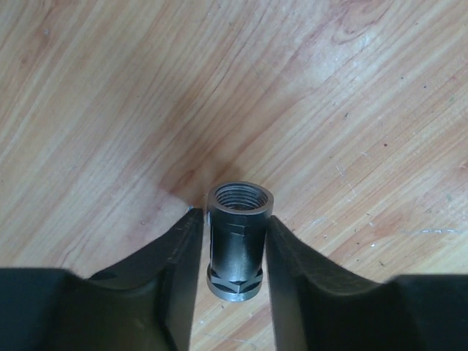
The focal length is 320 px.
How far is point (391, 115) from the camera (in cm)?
14.0
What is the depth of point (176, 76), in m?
0.12
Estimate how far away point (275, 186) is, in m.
0.15
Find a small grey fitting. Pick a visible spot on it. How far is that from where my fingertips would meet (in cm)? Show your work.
Where the fingertips would meet: pixel (232, 218), depth ~ 14.9 cm
Small grey fitting: pixel (240, 201), depth ~ 13.1 cm
Forward = object depth - fingertip depth = 13.1 - 14.9 = -1.8 cm
Right of the fingertips ~ 0.3 cm
Down from the fingertips ~ -0.9 cm
Total distance = sqrt(forward**2 + right**2 + down**2) = sqrt((-1.8)**2 + 0.3**2 + (-0.9)**2) = 2.0 cm
